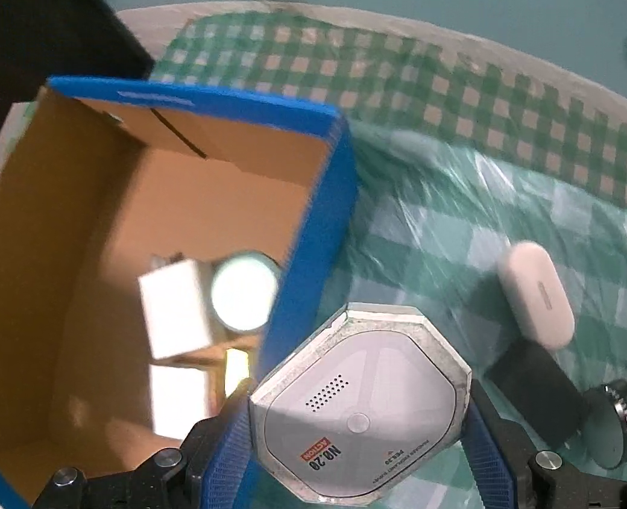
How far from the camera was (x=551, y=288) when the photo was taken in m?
0.197

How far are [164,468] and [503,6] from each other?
0.712 meters

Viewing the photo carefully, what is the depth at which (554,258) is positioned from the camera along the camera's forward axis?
0.736 feet

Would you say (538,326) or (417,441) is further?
(538,326)

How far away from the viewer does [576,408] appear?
0.548ft

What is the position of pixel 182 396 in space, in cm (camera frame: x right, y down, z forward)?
(-8.9, 9.1, 22.4)

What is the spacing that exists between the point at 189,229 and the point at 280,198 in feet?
0.244

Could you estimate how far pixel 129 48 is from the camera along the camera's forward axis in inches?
35.63

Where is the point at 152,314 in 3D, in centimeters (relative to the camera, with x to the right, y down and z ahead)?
(-11.1, 3.9, 23.7)

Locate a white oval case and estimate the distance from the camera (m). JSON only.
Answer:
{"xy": [536, 294], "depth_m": 0.198}

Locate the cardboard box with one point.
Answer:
(307, 240)

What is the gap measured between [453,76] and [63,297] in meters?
0.685

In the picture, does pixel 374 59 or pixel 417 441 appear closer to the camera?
pixel 417 441

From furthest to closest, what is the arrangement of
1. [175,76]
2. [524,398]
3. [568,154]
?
[175,76] → [568,154] → [524,398]

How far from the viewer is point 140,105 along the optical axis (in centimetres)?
19.9

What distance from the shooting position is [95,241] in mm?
292

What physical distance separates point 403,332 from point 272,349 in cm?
6.9

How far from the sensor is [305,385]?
100mm

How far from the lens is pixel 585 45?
44.4 centimetres
